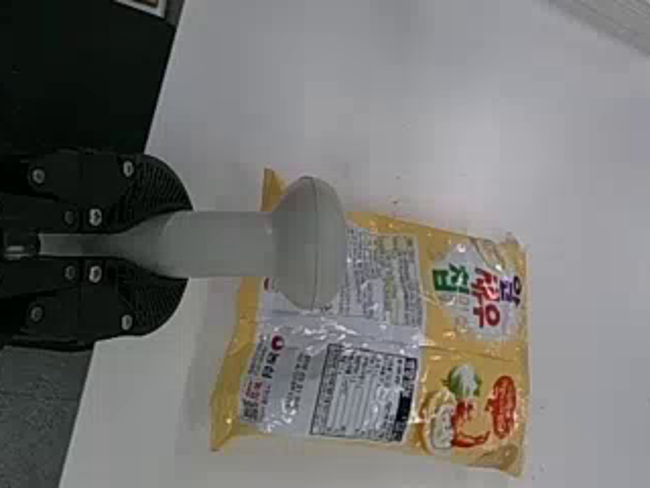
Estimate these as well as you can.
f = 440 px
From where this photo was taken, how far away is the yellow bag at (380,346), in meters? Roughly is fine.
0.29 m
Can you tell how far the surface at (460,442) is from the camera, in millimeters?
304 mm
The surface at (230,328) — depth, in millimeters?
318 mm
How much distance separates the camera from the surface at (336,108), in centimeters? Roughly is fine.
39 cm
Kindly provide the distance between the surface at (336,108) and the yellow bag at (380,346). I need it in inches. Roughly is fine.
8 in
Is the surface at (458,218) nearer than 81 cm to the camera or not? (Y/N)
Y
